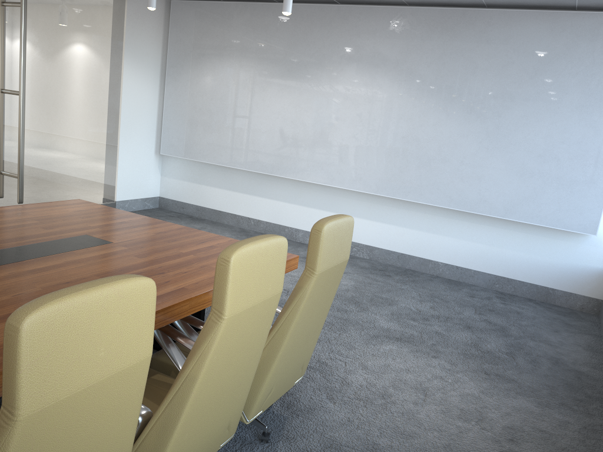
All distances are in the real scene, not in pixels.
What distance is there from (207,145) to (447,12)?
406 centimetres

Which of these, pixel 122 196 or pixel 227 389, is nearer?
pixel 227 389

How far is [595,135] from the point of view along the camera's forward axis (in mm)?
5960

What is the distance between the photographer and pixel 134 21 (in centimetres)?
797

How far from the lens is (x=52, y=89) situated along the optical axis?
6.98m

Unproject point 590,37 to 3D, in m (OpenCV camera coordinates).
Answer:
(3.25, -2.11, 5.86)

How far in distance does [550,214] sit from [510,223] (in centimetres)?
53

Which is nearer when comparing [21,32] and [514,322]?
[514,322]

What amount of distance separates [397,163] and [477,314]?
2.29 meters

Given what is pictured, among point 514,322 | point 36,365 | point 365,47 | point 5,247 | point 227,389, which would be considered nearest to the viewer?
point 36,365

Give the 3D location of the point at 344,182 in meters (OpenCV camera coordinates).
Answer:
(0.61, -0.61, 7.41)

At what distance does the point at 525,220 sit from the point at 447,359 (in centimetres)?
266

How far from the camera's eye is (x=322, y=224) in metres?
2.58

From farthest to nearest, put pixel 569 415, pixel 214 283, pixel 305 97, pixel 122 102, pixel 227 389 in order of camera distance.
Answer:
pixel 122 102, pixel 305 97, pixel 569 415, pixel 227 389, pixel 214 283

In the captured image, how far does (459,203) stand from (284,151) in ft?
8.73

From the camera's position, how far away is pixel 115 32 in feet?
25.2

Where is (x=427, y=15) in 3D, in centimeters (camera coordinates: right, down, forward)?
(160, -267, 662)

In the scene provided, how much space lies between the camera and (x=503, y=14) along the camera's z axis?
6227 millimetres

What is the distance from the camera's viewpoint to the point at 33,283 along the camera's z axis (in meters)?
2.65

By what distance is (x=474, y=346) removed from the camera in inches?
193

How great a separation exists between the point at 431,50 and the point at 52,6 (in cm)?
490

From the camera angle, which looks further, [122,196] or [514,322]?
[122,196]

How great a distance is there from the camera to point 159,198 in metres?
9.25
